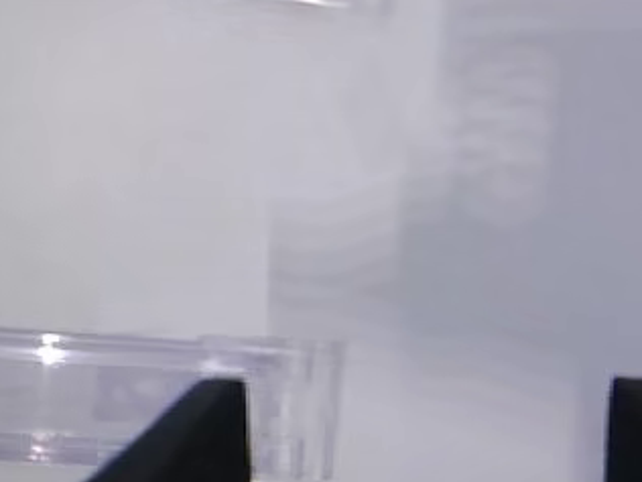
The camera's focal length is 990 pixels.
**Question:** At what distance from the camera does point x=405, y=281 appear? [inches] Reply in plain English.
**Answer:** Close to 10.2 inches.

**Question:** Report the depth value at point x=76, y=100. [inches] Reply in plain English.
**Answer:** It's about 10.0 inches away.

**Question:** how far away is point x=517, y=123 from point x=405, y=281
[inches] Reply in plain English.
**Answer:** Approximately 2.0 inches.

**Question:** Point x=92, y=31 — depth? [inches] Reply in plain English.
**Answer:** I'd estimate 9.9 inches.

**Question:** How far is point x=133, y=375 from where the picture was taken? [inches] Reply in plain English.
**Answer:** Depth: 10.4 inches.

